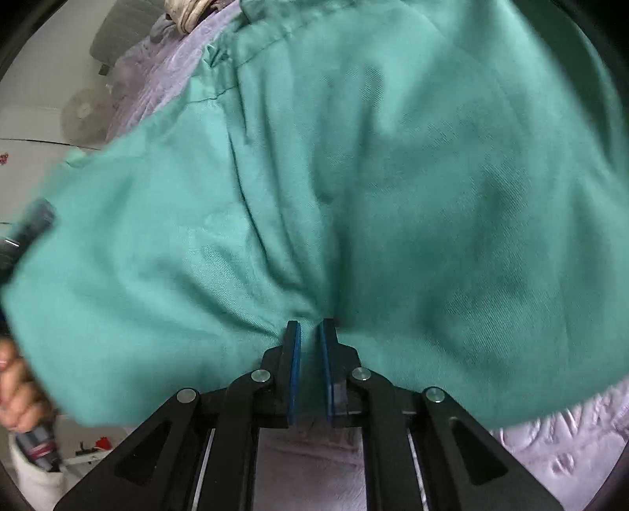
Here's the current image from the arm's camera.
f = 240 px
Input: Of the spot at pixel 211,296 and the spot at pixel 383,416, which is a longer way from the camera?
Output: The spot at pixel 211,296
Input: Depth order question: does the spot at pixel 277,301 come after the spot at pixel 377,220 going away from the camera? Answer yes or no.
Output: Yes
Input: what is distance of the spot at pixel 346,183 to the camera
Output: About 0.115 m
